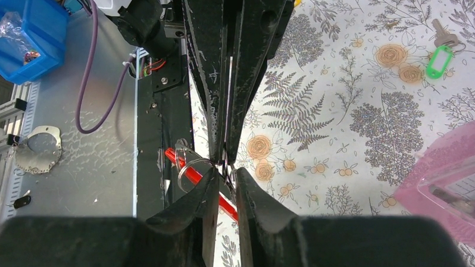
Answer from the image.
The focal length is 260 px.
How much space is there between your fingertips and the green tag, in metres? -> Roughly 0.382m.
